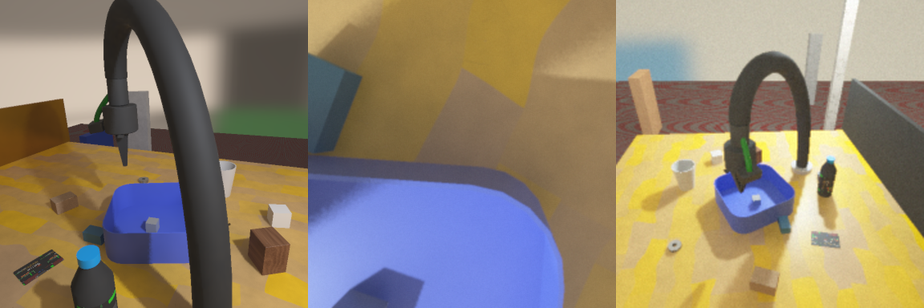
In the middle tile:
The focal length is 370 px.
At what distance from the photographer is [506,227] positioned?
23.7 centimetres

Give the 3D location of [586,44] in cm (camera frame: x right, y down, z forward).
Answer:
(7.7, -6.7, 22.5)

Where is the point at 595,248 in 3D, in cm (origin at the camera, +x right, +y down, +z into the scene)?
(8.8, 6.3, 23.3)

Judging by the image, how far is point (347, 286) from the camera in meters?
0.254

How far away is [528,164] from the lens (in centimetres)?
23.5

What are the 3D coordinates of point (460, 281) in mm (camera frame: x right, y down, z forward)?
(0, 84, 244)

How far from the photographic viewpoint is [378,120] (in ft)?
0.807

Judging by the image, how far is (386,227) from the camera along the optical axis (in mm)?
247

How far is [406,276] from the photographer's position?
248 millimetres

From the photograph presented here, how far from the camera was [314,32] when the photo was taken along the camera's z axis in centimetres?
24.7

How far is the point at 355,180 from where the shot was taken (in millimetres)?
172

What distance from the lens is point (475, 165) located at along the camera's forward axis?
24.0 centimetres
